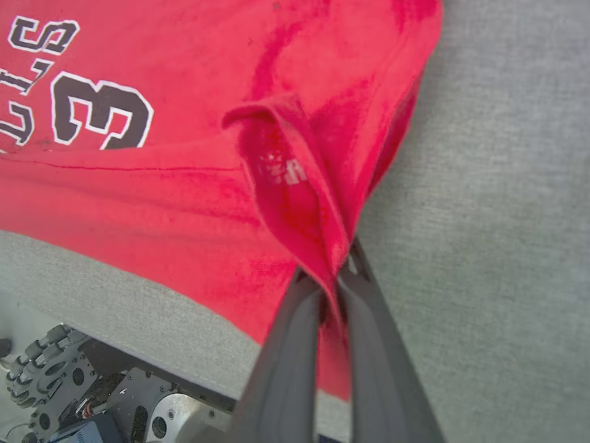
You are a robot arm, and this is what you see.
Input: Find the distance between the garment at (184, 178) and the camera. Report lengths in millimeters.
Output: Approximately 149 millimeters.
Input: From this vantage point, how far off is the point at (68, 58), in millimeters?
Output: Approximately 191 millimeters.
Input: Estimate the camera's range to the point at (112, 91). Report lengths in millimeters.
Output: Approximately 176 millimeters.
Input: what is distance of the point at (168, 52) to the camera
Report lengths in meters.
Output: Approximately 0.161 meters.
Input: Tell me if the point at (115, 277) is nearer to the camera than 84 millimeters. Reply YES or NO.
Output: NO.
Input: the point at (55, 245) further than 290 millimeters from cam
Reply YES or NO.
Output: NO.
